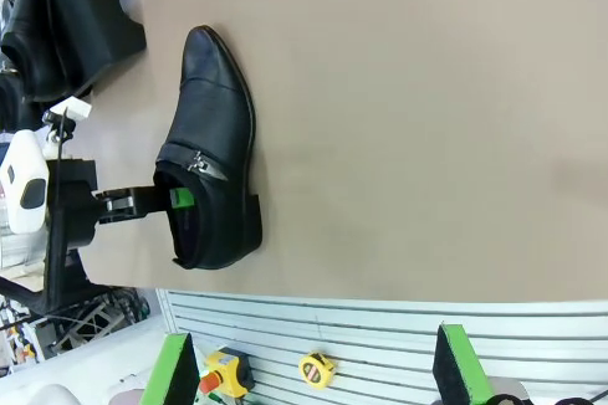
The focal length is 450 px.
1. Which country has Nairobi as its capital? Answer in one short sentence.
Nairobi is the capital of Kenya.
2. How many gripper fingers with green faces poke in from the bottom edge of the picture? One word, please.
Two
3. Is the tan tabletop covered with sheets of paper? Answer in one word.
No
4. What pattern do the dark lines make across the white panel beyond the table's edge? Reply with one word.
Stripes
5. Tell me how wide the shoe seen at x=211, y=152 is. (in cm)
Just about 10.5 centimetres.
